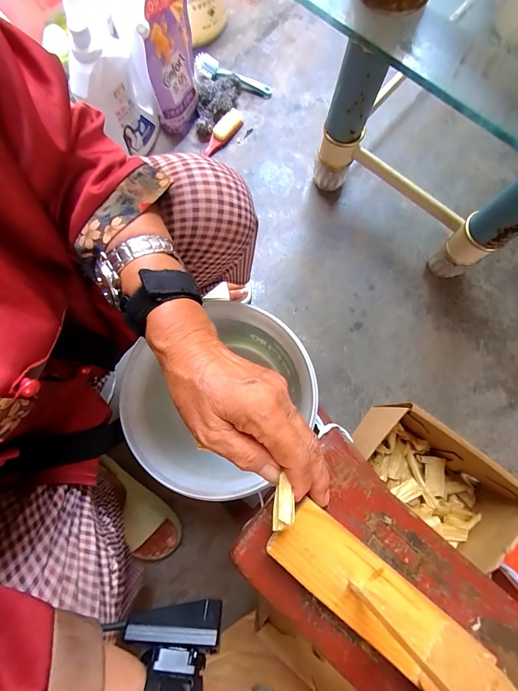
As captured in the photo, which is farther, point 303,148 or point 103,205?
point 303,148

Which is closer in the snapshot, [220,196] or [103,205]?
[103,205]

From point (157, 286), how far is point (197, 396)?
0.09m

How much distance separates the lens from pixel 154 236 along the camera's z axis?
0.838ft

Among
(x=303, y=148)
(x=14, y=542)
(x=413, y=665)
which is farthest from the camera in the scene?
(x=303, y=148)

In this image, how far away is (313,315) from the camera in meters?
0.71

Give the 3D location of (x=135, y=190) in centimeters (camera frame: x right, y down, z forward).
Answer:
(-10.0, -12.5, 25.3)

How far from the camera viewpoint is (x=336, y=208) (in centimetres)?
74.6

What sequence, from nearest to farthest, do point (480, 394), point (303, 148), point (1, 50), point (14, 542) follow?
point (1, 50) < point (14, 542) < point (480, 394) < point (303, 148)

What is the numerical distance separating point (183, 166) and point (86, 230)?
10.6 cm

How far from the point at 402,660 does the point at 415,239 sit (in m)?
0.73

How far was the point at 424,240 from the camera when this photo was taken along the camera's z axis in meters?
0.73

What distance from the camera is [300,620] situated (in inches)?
8.95

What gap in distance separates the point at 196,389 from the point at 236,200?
0.19 m

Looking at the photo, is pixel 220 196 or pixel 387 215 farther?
pixel 387 215

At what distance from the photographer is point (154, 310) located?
0.752 ft

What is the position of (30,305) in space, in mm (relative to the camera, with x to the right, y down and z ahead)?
(-154, -27, 212)

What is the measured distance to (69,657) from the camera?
193mm

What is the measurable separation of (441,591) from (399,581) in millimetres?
43

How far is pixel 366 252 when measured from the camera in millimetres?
725

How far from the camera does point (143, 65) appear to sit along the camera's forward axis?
0.61 metres

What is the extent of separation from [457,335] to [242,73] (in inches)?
31.92

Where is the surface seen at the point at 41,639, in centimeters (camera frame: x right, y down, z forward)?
(-13.2, 17.9, 19.4)
